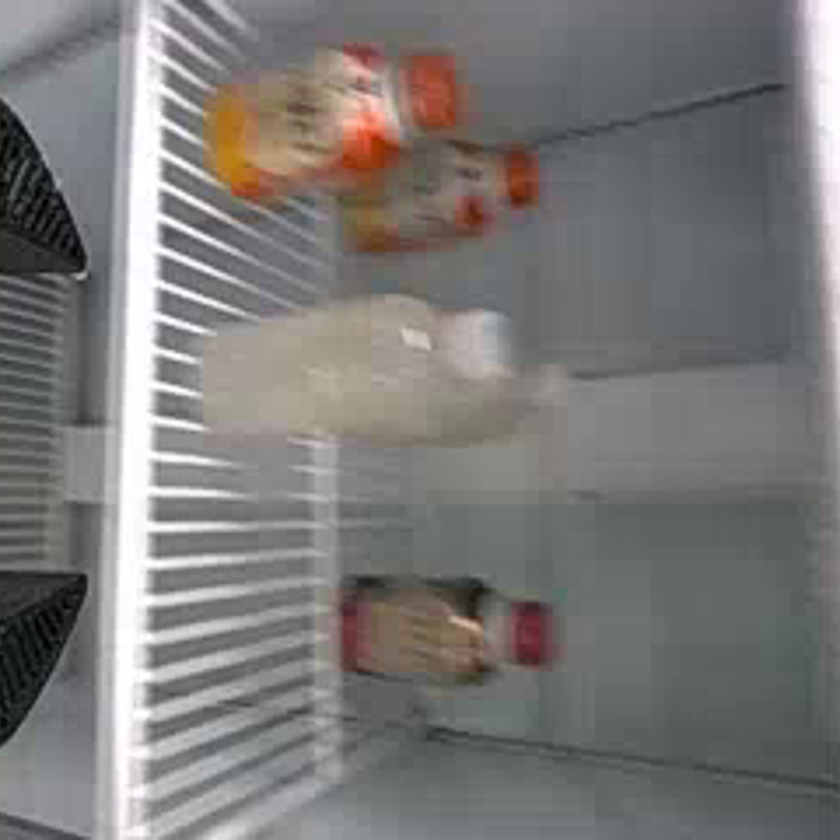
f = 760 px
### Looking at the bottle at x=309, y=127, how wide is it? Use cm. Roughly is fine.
6 cm

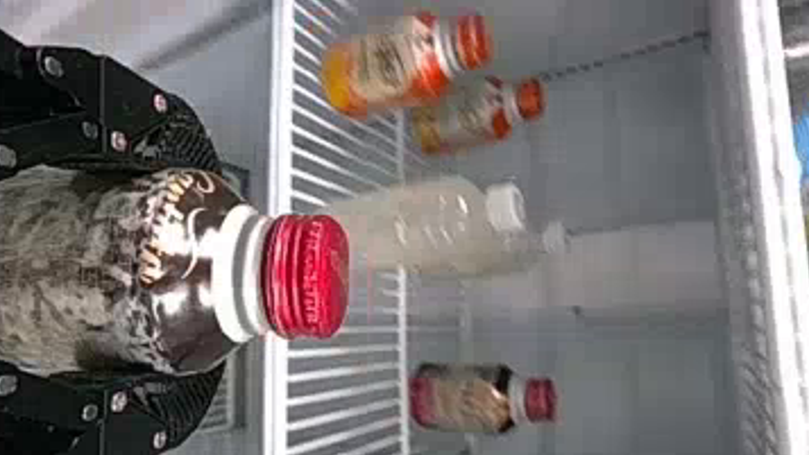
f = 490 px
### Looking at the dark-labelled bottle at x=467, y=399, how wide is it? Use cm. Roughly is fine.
6 cm

